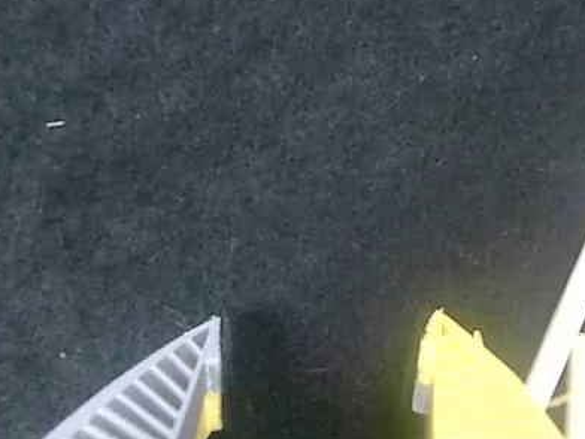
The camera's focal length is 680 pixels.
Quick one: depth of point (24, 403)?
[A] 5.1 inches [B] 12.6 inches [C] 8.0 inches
A

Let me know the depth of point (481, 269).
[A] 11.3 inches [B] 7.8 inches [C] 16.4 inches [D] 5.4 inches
D

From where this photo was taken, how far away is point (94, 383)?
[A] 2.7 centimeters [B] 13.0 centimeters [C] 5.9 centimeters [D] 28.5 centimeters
B

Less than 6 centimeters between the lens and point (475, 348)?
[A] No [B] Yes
A

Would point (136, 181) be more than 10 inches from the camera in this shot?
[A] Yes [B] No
B

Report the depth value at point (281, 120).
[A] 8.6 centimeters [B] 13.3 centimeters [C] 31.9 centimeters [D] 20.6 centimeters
B

